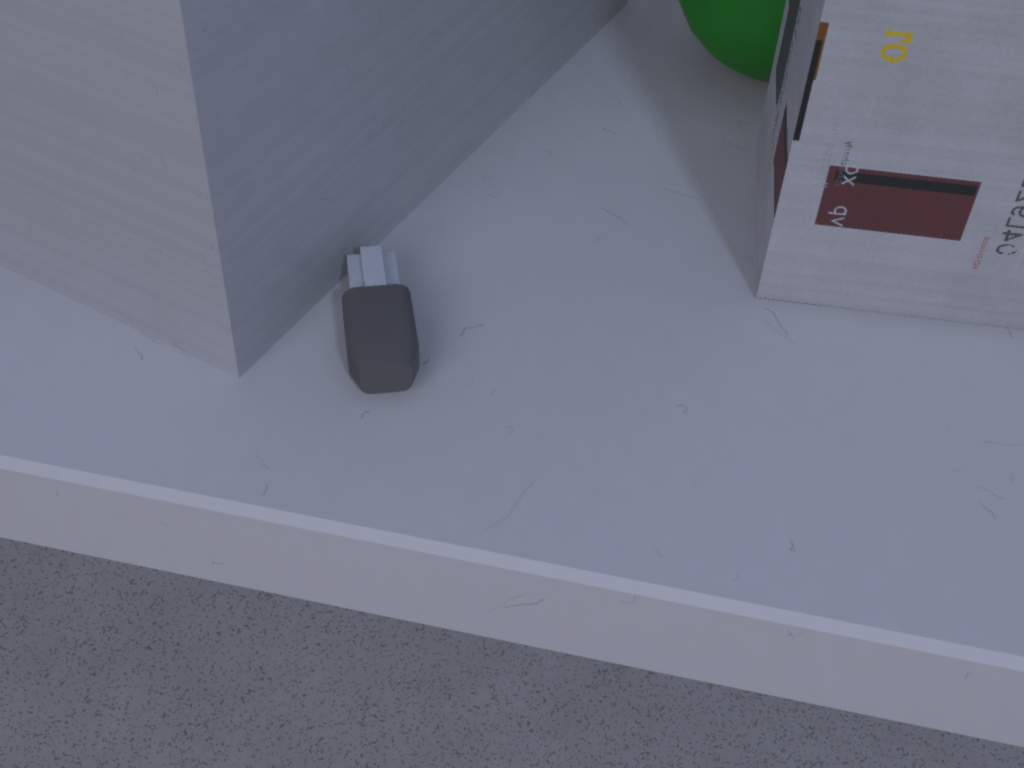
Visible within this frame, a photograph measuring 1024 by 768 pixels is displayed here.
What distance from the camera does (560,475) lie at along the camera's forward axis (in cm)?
28.1

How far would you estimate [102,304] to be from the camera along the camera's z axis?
1.009ft

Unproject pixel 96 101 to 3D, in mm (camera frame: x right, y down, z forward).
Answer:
(-83, -56, 260)

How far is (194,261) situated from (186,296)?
0.013 m

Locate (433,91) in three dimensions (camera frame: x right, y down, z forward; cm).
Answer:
(-2.0, -7.3, 32.7)

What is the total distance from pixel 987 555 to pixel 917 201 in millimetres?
81

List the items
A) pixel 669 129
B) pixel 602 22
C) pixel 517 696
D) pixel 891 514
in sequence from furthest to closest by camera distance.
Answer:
pixel 517 696 → pixel 602 22 → pixel 669 129 → pixel 891 514

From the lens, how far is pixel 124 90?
25.3cm

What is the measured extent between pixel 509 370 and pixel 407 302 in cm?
2.8

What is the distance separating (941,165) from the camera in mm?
288

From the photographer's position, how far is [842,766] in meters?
1.021

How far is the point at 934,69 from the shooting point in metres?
0.272

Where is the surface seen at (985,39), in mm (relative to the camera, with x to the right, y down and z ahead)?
(96, -70, 266)

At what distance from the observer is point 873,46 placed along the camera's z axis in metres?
0.270

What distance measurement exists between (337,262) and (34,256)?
0.234 ft

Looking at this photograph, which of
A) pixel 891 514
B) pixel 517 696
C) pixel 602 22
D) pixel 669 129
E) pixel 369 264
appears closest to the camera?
pixel 891 514

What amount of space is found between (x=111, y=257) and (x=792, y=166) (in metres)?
0.154

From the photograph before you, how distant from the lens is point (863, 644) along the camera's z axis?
258 millimetres

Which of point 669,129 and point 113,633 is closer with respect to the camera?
point 669,129

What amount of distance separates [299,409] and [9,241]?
3.35 inches

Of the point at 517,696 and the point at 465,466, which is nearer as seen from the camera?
the point at 465,466

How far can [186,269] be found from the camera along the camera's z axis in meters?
0.281
